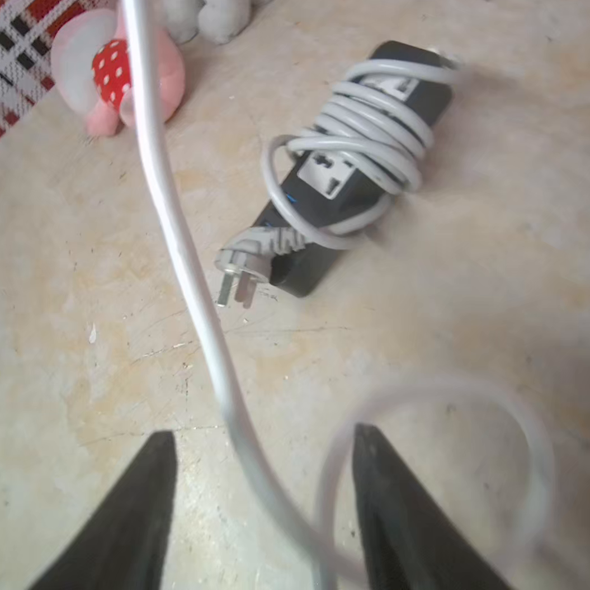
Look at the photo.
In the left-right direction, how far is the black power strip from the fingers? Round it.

Right by 0.04m

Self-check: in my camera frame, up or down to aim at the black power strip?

Up

